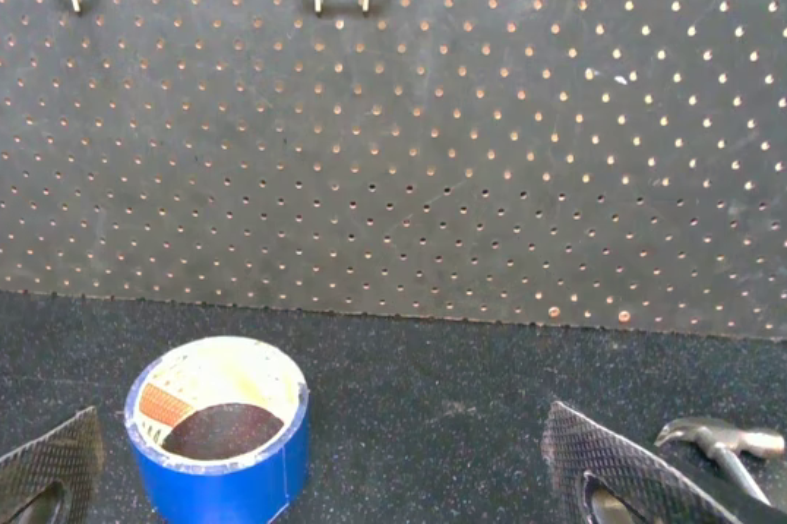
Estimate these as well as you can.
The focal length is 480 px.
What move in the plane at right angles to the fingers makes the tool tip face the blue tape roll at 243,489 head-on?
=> left by 1.5in and down by 4.8in
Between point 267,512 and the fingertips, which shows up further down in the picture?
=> point 267,512
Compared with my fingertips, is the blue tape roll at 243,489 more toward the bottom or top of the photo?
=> bottom
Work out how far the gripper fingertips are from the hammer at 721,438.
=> 11.3in
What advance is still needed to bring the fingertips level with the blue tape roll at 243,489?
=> 2.8in
